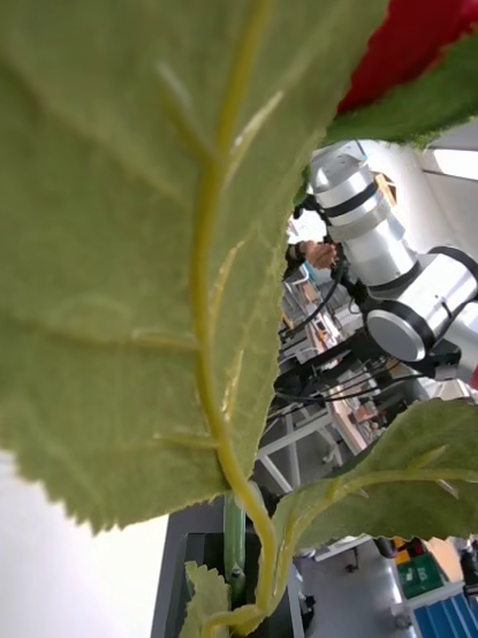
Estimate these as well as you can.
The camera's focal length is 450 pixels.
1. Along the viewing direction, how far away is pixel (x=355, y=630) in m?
Approx. 3.17 m
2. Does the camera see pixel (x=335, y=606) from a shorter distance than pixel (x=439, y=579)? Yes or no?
Yes
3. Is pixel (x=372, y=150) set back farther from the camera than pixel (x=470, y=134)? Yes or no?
Yes
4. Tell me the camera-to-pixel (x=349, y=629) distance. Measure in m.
Approx. 3.10 m
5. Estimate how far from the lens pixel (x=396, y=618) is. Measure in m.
Approx. 4.23 m
